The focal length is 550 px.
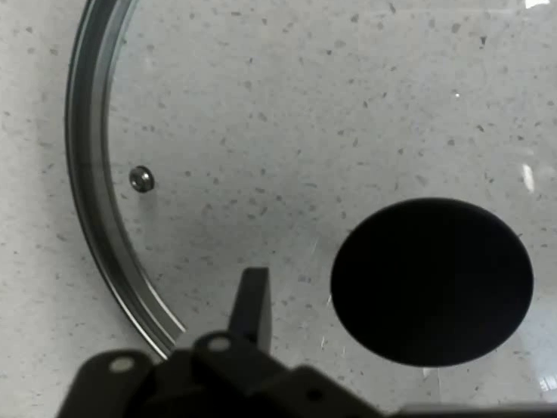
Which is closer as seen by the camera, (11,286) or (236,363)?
(236,363)

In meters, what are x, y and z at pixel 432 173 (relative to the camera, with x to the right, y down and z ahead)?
(0.060, -0.014, 0.212)

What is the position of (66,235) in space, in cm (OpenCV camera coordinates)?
(-9.6, 1.2, 25.9)

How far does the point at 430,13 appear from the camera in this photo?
0.616 feet

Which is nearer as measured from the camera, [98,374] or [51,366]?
[98,374]

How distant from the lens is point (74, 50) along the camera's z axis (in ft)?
0.697

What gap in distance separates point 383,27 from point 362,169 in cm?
5.4

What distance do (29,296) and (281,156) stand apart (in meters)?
0.151

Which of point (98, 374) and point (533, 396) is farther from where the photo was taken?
point (533, 396)

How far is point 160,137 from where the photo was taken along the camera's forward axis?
22.8 centimetres

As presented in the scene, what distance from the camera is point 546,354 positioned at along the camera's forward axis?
0.238 metres

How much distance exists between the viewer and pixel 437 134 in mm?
205

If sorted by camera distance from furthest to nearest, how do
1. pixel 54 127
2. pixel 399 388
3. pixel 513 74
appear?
pixel 399 388 → pixel 54 127 → pixel 513 74

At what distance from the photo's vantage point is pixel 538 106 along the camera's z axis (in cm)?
19.4

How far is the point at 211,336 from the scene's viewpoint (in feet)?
0.375

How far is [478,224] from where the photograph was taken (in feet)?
0.478

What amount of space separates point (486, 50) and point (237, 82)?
0.297 feet

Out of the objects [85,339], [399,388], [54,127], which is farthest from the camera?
[85,339]

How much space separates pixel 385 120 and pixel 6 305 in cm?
21.0

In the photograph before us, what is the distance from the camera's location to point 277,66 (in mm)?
206

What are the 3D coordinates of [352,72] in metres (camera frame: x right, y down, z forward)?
(0.027, -0.050, 0.202)

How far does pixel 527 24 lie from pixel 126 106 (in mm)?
152

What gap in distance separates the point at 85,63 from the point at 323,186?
0.102 m
